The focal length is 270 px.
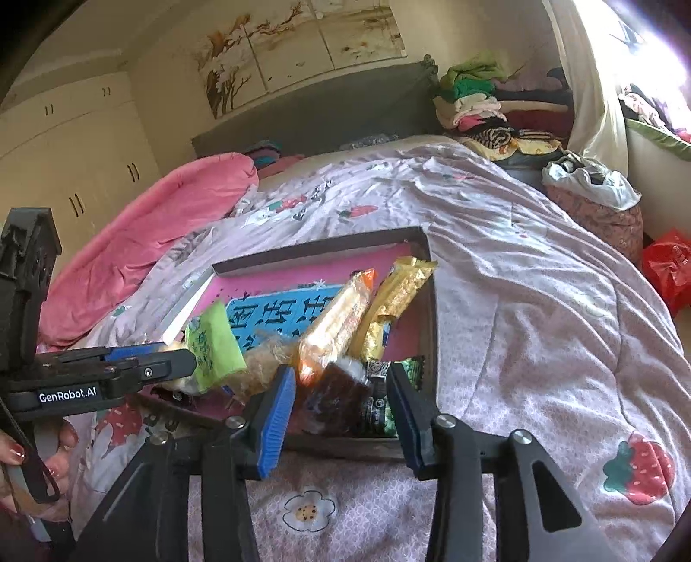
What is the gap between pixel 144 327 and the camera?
318mm

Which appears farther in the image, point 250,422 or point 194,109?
point 194,109

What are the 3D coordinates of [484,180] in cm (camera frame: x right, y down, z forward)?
(28.1, -24.0, 43.0)

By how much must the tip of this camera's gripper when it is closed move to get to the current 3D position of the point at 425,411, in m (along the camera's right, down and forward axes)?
(0.027, 0.000, -0.048)

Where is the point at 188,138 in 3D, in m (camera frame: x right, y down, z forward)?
(-1.574, -1.678, 1.983)

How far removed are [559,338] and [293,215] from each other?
48.8cm

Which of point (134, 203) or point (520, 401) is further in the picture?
point (134, 203)

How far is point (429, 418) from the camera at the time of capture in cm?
7.7

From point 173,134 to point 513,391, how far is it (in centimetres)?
319.9

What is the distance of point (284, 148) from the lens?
1874mm

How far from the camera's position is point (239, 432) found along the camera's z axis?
6.9 centimetres

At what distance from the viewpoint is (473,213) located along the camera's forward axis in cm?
32.4

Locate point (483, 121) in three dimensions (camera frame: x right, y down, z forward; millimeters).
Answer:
(784, -1003, 1062)

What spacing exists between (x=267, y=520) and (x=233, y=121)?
2576 mm

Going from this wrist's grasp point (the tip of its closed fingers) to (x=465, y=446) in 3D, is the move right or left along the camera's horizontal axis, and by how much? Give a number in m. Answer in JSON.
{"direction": "right", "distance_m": 0.033}

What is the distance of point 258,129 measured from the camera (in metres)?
1.810

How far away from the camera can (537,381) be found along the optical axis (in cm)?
13.6

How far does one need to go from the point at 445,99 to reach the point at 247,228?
167.9 centimetres

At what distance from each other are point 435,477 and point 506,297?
17.4 cm

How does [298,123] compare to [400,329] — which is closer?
[400,329]

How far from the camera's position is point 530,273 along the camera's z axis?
0.636ft

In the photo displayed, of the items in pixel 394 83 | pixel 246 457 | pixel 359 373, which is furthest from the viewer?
pixel 394 83

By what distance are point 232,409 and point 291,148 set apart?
2.171 metres

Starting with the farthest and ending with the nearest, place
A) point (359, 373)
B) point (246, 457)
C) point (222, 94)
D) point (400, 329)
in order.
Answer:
1. point (222, 94)
2. point (400, 329)
3. point (359, 373)
4. point (246, 457)

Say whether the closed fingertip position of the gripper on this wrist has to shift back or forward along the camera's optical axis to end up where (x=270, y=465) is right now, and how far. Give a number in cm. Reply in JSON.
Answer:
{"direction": "back", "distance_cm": 6.2}

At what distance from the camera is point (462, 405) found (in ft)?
0.488

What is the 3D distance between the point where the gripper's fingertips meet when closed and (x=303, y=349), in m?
0.025
